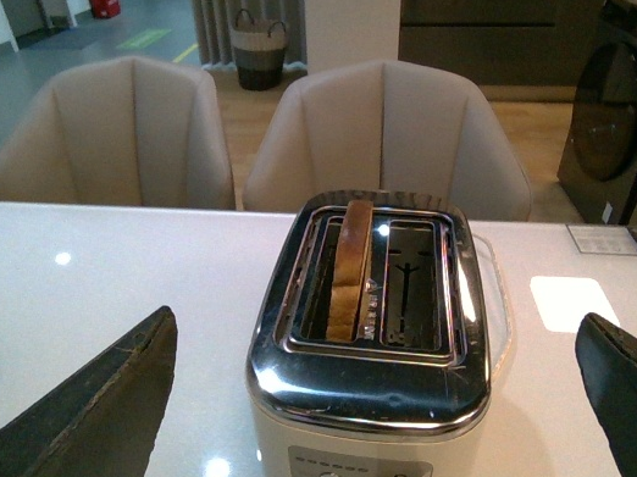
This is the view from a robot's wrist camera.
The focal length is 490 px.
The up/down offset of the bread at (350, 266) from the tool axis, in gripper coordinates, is 13 cm down.
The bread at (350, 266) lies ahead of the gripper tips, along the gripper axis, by 20 cm.
